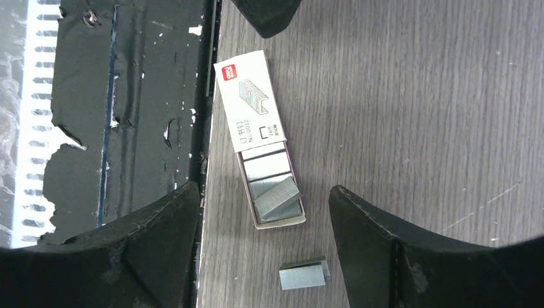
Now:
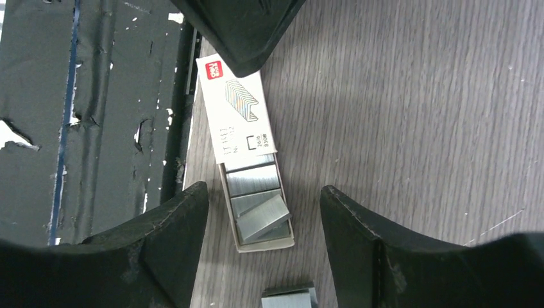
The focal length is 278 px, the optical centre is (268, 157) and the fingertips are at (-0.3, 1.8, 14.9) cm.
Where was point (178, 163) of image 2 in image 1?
[201, 156]
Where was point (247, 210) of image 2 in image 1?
[263, 192]
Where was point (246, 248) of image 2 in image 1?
[264, 225]
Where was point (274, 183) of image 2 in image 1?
[285, 168]
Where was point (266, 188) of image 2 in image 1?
[279, 173]
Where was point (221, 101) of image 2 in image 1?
[236, 98]
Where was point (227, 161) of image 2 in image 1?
[244, 150]
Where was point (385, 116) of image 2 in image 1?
[383, 103]
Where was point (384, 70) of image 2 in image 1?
[380, 63]
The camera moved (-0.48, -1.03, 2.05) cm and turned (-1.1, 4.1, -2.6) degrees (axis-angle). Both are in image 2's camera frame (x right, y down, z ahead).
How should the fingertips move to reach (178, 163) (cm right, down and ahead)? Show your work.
Same point in image 1: (201, 156)
Lens distortion: small
Without the rotation = (201, 156) rotated by (1.1, -4.1, 2.6) degrees = (180, 147)
Parallax in y = 147 − 163 = -16 px
Pixels from centre = 147 − 157 = -10 px
Depth = (focal length × move down − pixels from centre × move ahead) / parallax = (278 × (-1.03) − (-10) × 2.05) / (-16) = (-286.34 − (-20.5)) / (-16) = -265.84 / (-16) = 16.6 cm
Right of the camera = (x − centre x) × depth / focal length = (178 − 268) × 16.6 / 278 = -5.4 cm
Down from the camera = (y − centre y) × depth / focal length = (163 − 157) × 16.6 / 278 = 0.4 cm
Offset = (right, down, depth) − fingertips = (-5.4, 0.4, 16.6) − (-0.3, 1.8, 14.9) = (-5.1, -1.4, 1.7) cm
Is that point where the fingertips would close? no
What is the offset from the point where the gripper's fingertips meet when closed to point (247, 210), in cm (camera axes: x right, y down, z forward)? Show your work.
Same point in image 1: (263, 192)
Lens distortion: small
Without the rotation = (263, 192) rotated by (1.1, -4.1, 2.6) degrees = (242, 186)
Parallax in y = 186 − 210 = -24 px
Pixels from centre = 186 − 157 = 29 px
Depth = (focal length × move down − pixels from centre × move ahead) / parallax = (278 × (-1.03) − 29 × 2.05) / (-24) = (-286.34 − 59.45) / (-24) = -345.79 / (-24) = 14.4 cm
Right of the camera = (x − centre x) × depth / focal length = (247 − 268) × 14.4 / 278 = -1.1 cm
Down from the camera = (y − centre y) × depth / focal length = (210 − 157) × 14.4 / 278 = 2.7 cm
Offset = (right, down, depth) − fingertips = (-1.1, 2.7, 14.4) − (-0.3, 1.8, 14.9) = (-0.8, 0.9, -0.5) cm
Is that point where the fingertips would close? yes
